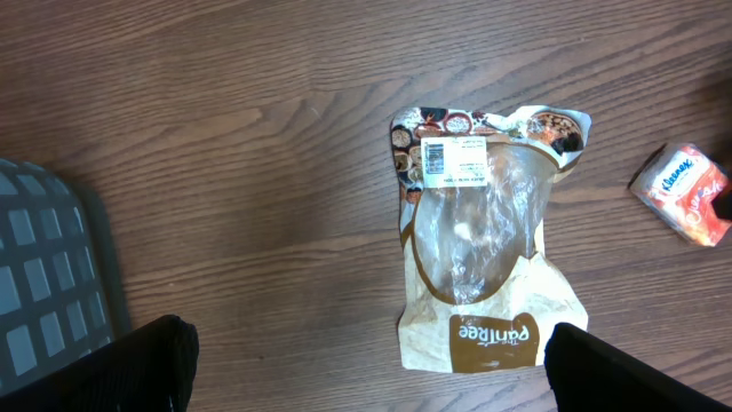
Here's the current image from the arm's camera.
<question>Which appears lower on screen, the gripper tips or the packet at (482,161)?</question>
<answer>In the picture, the gripper tips appear lower than the packet at (482,161).</answer>
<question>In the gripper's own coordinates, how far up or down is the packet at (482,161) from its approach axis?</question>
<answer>It's 20 millimeters down in the gripper's frame.</answer>
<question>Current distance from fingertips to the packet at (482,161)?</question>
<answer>214 millimeters in a straight line.</answer>
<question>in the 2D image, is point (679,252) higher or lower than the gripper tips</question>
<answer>In the 2D image, point (679,252) appears higher than the gripper tips.</answer>
